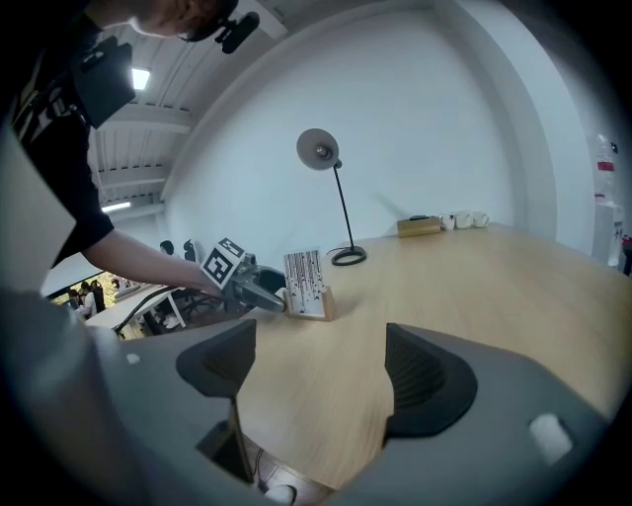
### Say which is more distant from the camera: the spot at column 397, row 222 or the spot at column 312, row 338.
The spot at column 397, row 222.

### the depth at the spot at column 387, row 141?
Approximately 71.2 cm.

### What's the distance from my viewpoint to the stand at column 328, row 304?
Approximately 27.3 cm.

